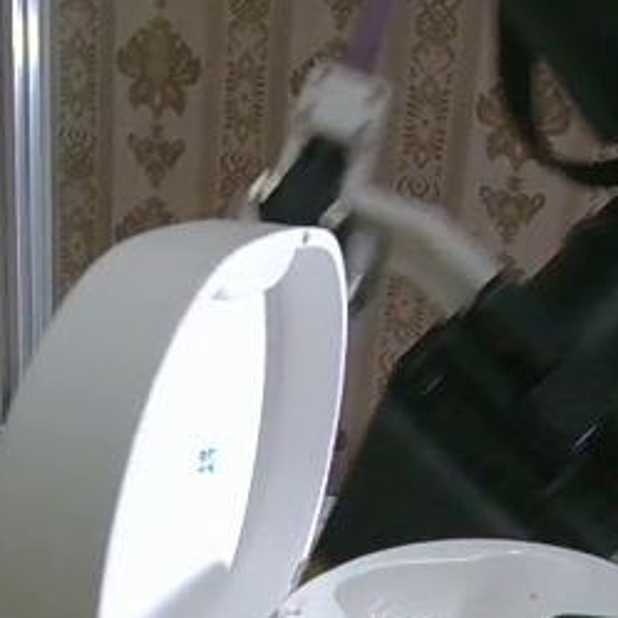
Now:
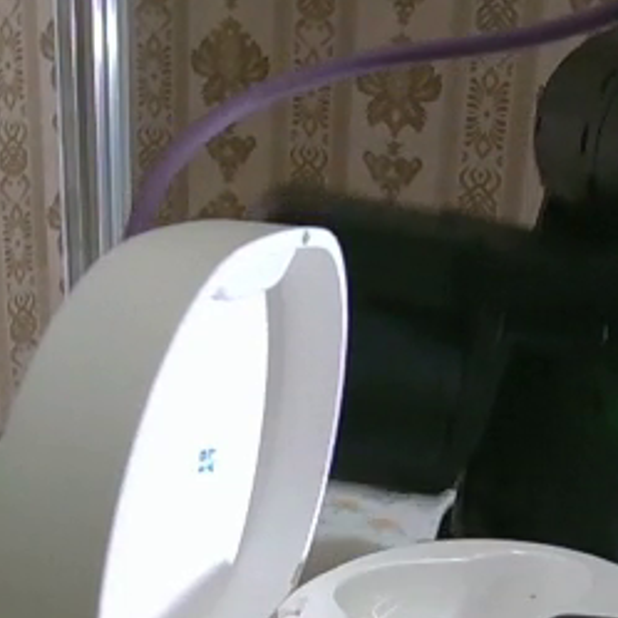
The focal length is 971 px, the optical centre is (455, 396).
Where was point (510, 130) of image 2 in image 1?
[449, 140]
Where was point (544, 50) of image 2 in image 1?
[484, 61]
